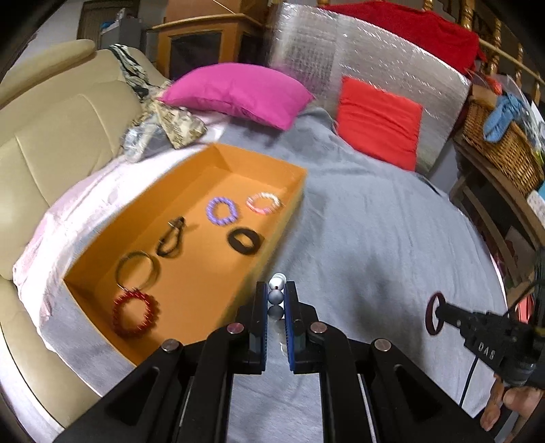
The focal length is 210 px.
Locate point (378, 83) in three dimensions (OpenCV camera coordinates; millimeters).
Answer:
(487, -686, 679)

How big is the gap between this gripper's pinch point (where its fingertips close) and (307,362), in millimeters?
70

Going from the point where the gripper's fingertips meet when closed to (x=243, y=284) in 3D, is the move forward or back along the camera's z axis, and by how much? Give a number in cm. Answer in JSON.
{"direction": "forward", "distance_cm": 6.6}

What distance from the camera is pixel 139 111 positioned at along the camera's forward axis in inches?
19.34

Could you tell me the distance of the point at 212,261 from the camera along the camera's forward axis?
26.8 centimetres

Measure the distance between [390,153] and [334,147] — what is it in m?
0.332

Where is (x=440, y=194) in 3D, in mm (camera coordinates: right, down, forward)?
(646, -153, 604)

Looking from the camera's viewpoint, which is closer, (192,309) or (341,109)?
(192,309)

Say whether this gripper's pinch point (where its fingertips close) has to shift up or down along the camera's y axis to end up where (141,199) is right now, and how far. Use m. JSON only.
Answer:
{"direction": "up", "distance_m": 0.086}

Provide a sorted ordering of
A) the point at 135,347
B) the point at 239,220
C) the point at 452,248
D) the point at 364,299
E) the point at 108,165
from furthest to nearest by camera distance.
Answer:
the point at 108,165 → the point at 452,248 → the point at 239,220 → the point at 364,299 → the point at 135,347

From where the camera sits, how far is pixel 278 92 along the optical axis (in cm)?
44.0

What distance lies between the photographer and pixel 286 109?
43.2 cm

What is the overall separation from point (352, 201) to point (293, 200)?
18.3 centimetres

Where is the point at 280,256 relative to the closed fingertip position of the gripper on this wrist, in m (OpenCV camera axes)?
(0.012, -0.006, 0.148)

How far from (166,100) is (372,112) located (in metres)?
0.772

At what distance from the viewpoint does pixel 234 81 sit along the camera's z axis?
409 mm

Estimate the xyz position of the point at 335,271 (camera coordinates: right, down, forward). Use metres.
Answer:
(0.093, 0.055, 0.296)

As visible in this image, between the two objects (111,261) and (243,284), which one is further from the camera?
(111,261)

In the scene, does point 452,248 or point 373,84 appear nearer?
point 452,248

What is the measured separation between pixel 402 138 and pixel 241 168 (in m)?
0.729

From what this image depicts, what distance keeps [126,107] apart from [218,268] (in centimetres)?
60.9

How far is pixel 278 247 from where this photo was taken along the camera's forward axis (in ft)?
0.943

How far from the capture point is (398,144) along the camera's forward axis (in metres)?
0.694

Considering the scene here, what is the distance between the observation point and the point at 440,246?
0.374 meters

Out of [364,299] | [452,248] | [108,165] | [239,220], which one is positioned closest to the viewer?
[364,299]

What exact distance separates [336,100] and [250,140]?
599 mm

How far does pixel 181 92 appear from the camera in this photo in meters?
0.430
